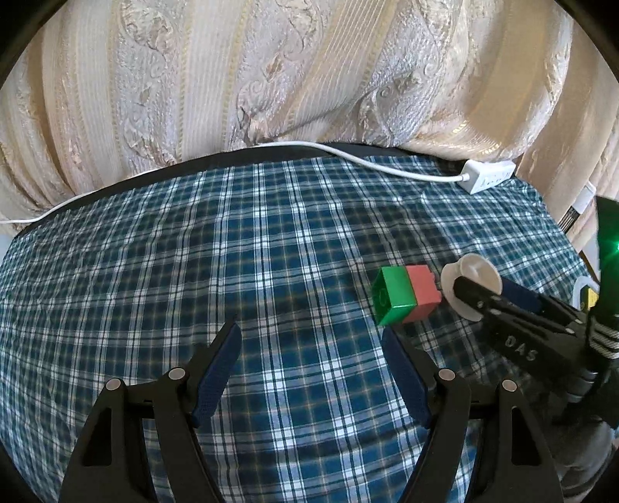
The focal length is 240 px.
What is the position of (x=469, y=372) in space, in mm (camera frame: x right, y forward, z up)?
(121, 137, -84)

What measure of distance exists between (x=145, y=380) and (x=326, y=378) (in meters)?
0.131

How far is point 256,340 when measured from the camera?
0.154m

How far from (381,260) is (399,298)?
61mm

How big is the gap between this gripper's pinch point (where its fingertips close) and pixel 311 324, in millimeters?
34

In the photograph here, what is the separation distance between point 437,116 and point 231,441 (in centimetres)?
45.1

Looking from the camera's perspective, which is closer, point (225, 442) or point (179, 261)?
point (225, 442)

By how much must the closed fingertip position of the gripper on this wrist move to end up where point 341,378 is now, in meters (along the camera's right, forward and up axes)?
(0.020, 0.010, -0.040)

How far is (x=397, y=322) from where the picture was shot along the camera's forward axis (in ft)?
0.531

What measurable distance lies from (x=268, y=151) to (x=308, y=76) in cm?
12.0

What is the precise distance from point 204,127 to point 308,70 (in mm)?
152

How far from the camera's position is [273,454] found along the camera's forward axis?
0.107 meters

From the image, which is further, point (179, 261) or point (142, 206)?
point (142, 206)

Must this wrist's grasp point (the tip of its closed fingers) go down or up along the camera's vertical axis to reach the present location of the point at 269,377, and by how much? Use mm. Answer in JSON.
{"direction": "down", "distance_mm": 39}

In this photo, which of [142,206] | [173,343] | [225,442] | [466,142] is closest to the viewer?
[225,442]

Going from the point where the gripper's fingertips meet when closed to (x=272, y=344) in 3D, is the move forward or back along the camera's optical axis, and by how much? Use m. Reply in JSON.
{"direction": "forward", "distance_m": 0.022}

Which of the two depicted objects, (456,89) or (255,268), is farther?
(456,89)

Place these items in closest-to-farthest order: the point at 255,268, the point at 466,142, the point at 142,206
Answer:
the point at 255,268 → the point at 142,206 → the point at 466,142

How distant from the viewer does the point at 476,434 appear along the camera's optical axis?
106 mm

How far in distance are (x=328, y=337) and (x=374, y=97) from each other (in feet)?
0.859

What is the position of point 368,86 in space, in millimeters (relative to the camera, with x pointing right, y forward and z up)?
(66, 209, 198)

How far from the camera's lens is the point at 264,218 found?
22.4cm

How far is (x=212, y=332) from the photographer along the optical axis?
15.4 cm

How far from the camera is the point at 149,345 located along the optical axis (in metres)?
0.142

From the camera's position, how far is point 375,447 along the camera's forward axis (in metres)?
0.111

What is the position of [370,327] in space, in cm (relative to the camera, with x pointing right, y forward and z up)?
(4.3, 16.3, -4.7)

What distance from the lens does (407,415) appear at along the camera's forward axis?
4.85 inches
